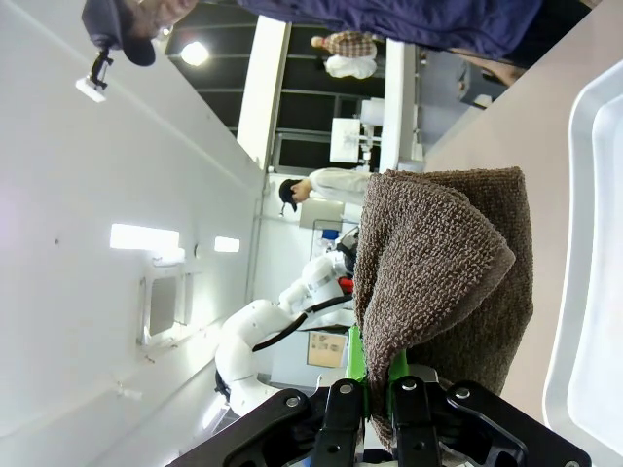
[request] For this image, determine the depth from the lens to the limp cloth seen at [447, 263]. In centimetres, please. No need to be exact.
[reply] About 11 centimetres
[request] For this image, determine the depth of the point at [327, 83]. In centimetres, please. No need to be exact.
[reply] About 638 centimetres
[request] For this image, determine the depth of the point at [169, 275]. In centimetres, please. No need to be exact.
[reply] About 312 centimetres
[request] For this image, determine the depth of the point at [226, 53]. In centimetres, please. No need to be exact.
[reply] About 603 centimetres
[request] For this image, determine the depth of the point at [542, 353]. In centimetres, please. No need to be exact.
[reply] About 34 centimetres
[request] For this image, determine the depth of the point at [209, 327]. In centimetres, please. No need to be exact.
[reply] About 424 centimetres
